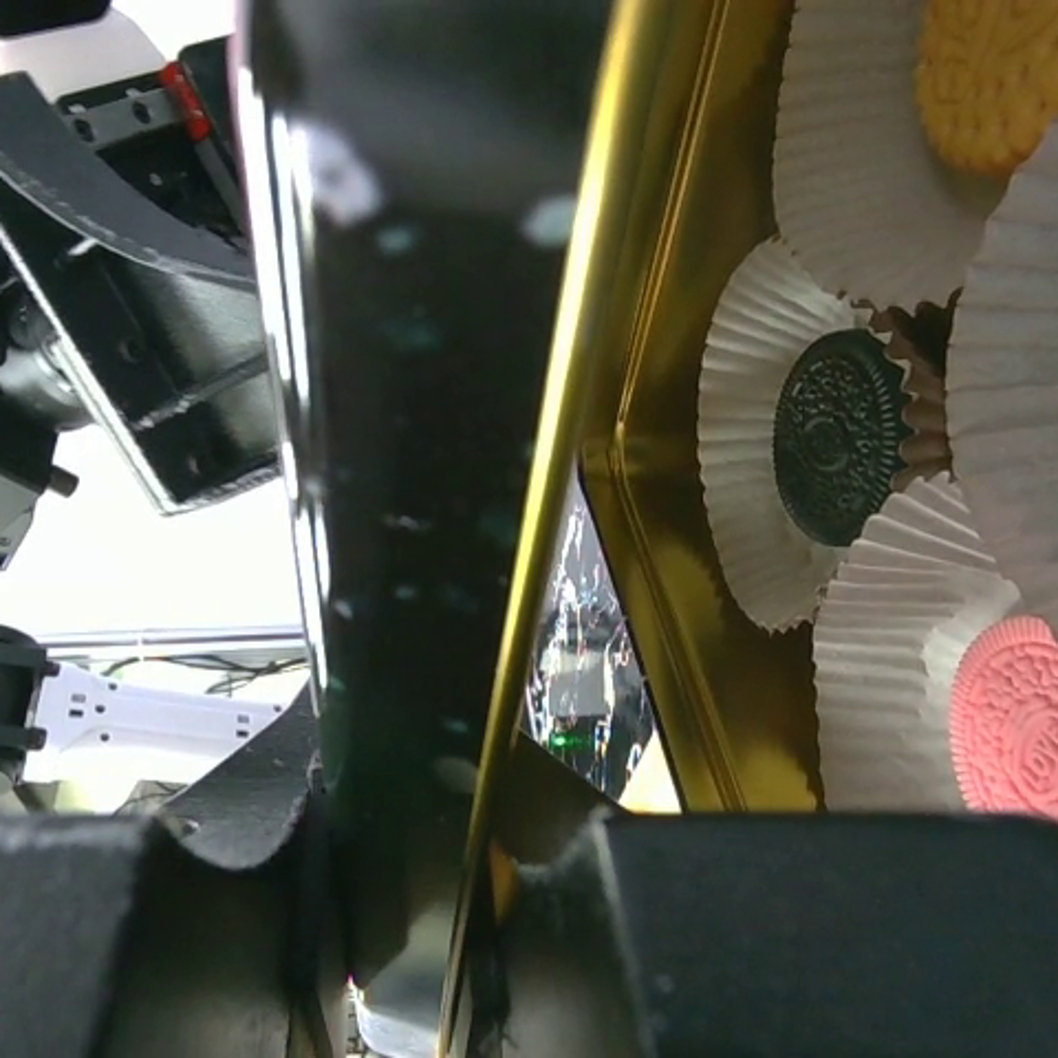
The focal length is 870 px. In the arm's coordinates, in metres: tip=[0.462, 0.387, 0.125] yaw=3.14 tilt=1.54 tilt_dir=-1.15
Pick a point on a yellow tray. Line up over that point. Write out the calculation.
Yellow tray: at (732, 684)
Where the gripper would land: (954, 651)
Error right in the image ≈ -0.045 m
Error up in the image ≈ -0.001 m
Image right, in the arm's axes = (cos(yaw), sin(yaw)) = (cos(3.14), sin(3.14)) = (-1.000, 0.002)
Image up, in the arm's axes = (-sin(yaw), cos(yaw)) = (-0.002, -1.000)
Move = error right × image right + error up × image up = -0.045 × (-1.000, 0.002) + (-0.001) × (-0.002, -1.000) = (0.045, 0.001) m
New position = tip + move = (0.462, 0.387) + (0.045, 0.001) = (0.507, 0.388) m
Length of the move = √(0.045² + 0.001²) = 0.045 m
Lined up to begin with (within 0.02 m)? 0.045 ≥ 0.02, so no
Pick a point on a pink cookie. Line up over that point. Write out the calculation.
Pink cookie: at (1026, 699)
Where the gripper would land: (954, 651)
Error right in the image ≈ 0.017 m
Error up in the image ≈ -0.010 m
Image right, in the arm's axes = (cos(yaw), sin(yaw)) = (cos(3.14), sin(3.14)) = (-1.000, 0.002)
Image up, in the arm's axes = (-sin(yaw), cos(yaw)) = (-0.002, -1.000)
Move = error right × image right + error up × image up = 0.017 × (-1.000, 0.002) + (-0.010) × (-0.002, -1.000) = (-0.017, 0.010) m
New position = tip + move = (0.462, 0.387) + (-0.017, 0.010) = (0.445, 0.397) m
Length of the move = √((-0.017)² + 0.010²) = 0.01972 m
Lined up to begin with (within 0.02 m)? 0.01972 < 0.02, so yes
